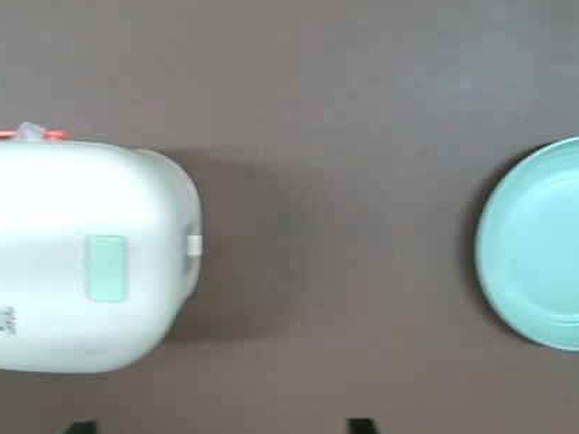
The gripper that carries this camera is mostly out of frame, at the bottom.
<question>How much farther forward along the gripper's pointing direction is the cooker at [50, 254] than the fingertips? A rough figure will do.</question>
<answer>0.21 m</answer>
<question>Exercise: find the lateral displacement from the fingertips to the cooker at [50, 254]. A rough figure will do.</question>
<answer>Left: 0.13 m</answer>
